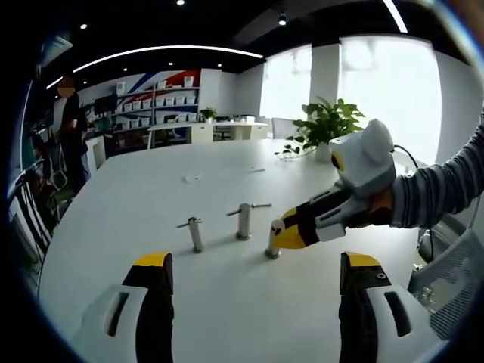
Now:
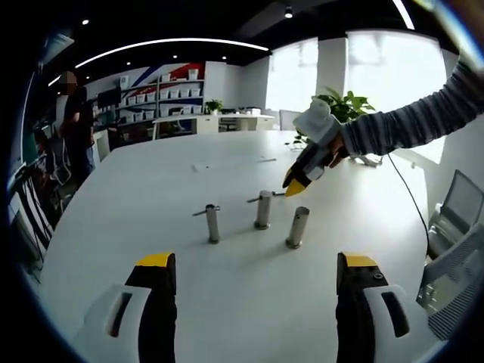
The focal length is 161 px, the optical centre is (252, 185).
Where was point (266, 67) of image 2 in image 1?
[260, 75]
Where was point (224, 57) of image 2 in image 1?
[219, 65]
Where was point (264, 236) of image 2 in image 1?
[245, 246]
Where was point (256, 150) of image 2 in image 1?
[248, 161]
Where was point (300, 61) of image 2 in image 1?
[294, 68]
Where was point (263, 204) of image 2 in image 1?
[243, 216]
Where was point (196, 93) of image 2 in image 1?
[191, 100]
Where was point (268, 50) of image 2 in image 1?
[263, 57]
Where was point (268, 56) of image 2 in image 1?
[262, 63]
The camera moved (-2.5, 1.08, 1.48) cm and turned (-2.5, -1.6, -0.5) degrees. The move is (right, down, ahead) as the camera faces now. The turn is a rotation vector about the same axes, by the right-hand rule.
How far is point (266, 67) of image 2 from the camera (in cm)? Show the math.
Match in image 1: (260, 75)
Lens distortion: too large to triangulate
Depth by eye ≈ 382.8 cm
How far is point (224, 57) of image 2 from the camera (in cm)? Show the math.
Match in image 1: (219, 65)
Lens distortion: too large to triangulate
Depth by eye ≈ 427.3 cm
